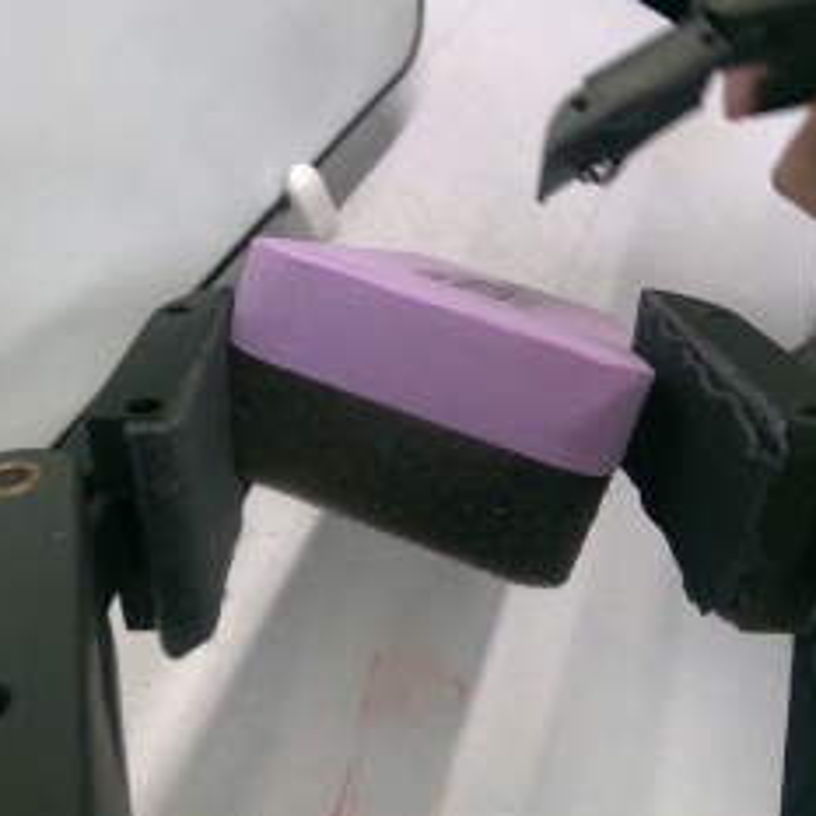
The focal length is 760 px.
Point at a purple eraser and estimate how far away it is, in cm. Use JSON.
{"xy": [443, 341], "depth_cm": 9.6}
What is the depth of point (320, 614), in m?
0.18
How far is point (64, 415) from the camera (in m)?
0.15
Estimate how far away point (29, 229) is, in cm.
14.4
